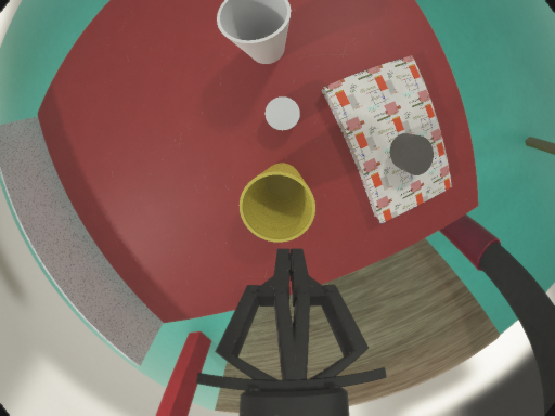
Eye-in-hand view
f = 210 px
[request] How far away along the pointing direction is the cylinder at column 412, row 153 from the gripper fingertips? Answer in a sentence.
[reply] In the gripper's forward direction, the gap from the tips to the cylinder at column 412, row 153 measures 11.6 cm.
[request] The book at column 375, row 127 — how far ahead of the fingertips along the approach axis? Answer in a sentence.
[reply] Ignoring sideways offset, the book at column 375, row 127 is ahead of the fingertips along the gripper's pointing direction by 15.7 cm.
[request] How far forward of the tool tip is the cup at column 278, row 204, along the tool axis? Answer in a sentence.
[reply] Measured along the approach axis, the fingertips are short of the cup at column 278, row 204 by 13.4 cm.
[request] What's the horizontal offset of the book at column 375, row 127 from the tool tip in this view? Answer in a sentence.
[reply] Relative to the jaws, the side-to-side position of the book at column 375, row 127 is 11.4 cm right.
